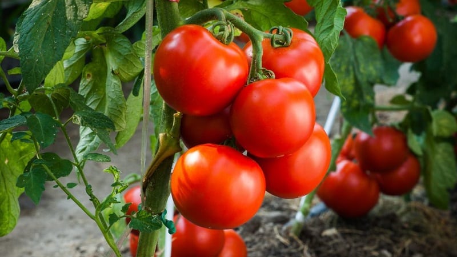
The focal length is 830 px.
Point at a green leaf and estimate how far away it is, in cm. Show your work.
Position in the image: (131, 117)
Edges: (118, 148), (141, 79)
Size in pixels = √((141 - 118)² + (148 - 79)²) = 73 px
Real size ≈ 7.0 cm
Distance = focal length · real size / size in pixels = 830 · 7.0 / 73 = 79.6 cm
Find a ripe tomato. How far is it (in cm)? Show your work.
Position in the image: (198, 71)
Edges: (156, 51), (239, 89)
Size in pixels = √((239 - 156)² + (89 - 51)²) = 91 px
Real size ≈ 7.0 cm
Distance = focal length · real size / size in pixels = 830 · 7.0 / 91 = 63.8 cm
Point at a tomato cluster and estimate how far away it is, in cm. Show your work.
Position in the image: (241, 123)
Edges: (232, 44), (251, 217)
Size in pixels = √((251 - 232)² + (217 - 44)²) = 174 px
Real size ≈ 13.5 cm
Distance = focal length · real size / size in pixels = 830 · 13.5 / 174 = 64.4 cm
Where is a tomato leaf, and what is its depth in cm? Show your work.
Position in the image: (43, 128)
Edges: (34, 114), (51, 143)
Size in pixels = √((51 - 34)² + (143 - 114)²) = 34 px
Real size ≈ 2.7 cm
Distance = focal length · real size / size in pixels = 830 · 2.7 / 34 = 65.9 cm
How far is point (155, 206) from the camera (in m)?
0.719
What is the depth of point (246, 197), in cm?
64.7
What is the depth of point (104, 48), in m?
0.753
